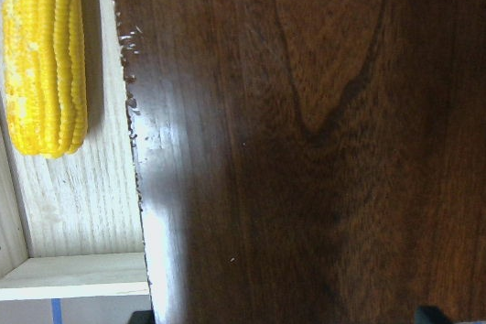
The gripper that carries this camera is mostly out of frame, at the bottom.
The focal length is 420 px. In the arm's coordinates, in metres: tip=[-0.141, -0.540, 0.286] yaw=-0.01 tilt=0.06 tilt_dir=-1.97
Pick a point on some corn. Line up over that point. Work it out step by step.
Corn: pixel (41, 8)
Going straight down, the gripper lands at: (274, 242)
Offset right in the picture ≈ -0.141 m
Offset up in the picture ≈ 0.140 m
Picture right, in the arm's axes = (cos(yaw), sin(yaw)) = (cos(-0.01), sin(-0.01)) = (1.000, -0.010)
Picture up, in the arm's axes = (-sin(yaw), cos(yaw)) = (0.010, 1.000)
Move = offset right · picture right + offset up · picture up = -0.141 · (1.000, -0.010) + 0.140 · (0.010, 1.000) = (-0.140, 0.141) m
Target = tip + move = (-0.141, -0.540) + (-0.140, 0.141) = (-0.281, -0.399) m
Distance to move = √((-0.140)² + 0.141²) = 0.199 m
Lined up before the move (within 0.02 m)? 0.199 ≥ 0.02, so no
